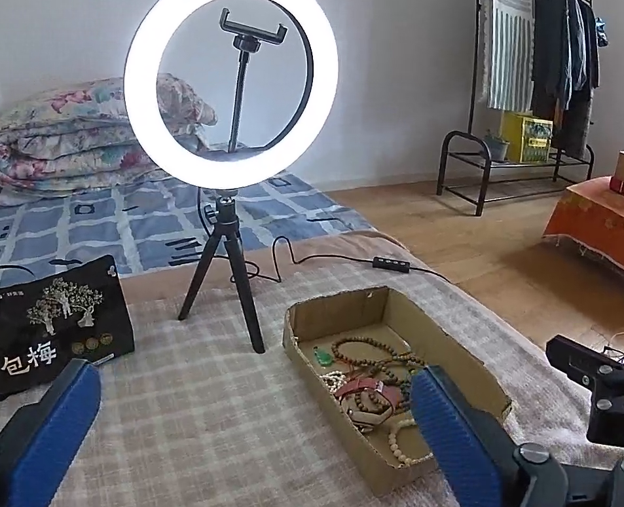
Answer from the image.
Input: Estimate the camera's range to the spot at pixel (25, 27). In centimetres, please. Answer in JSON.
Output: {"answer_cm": 111}
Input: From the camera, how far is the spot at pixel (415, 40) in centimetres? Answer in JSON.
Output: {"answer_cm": 201}
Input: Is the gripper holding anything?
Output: No, its jaws are open and nothing is held between them.
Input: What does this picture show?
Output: It shows a room with a glowing ring light, a black bag and a cardboard box of beaded jewelry on a checked cloth, seen from just behind a gripper with blue pads.
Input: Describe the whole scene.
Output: A lit ring light on a small black tripod stands on a checked cloth, next to an open cardboard box of beaded jewelry and a black bag with a tree design. Behind it are a blue patterned bed cover and a stack of folded floral bedding. In the background, clothes hang on a black rack that stands on a wooden floor.
